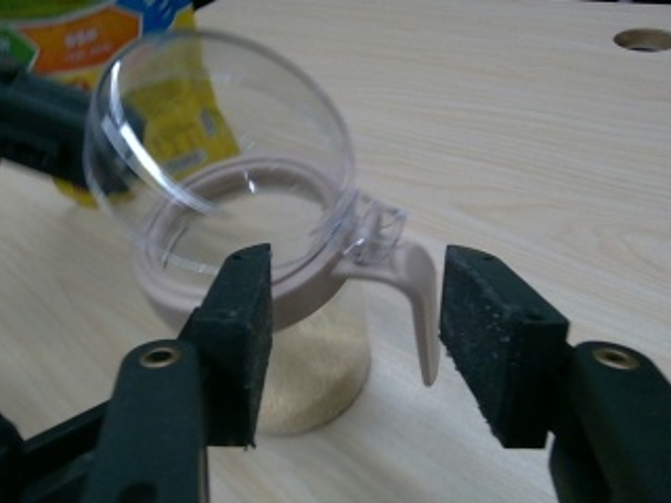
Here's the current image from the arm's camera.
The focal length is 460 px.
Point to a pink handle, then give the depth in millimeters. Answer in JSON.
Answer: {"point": [420, 288], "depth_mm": 135}
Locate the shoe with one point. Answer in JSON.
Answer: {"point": null}
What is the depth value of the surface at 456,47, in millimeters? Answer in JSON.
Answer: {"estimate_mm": 448}
